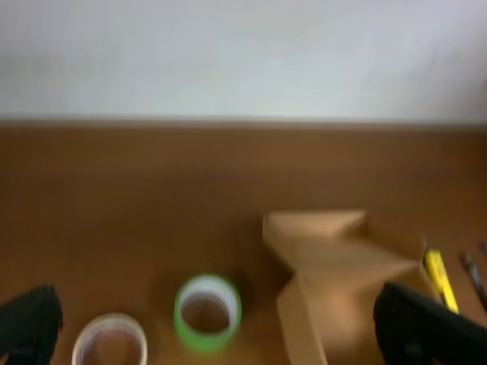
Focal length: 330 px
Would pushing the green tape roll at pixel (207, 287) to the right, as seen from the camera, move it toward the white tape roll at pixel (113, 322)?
No.
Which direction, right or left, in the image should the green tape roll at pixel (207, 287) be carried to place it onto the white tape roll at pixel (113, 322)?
Left.
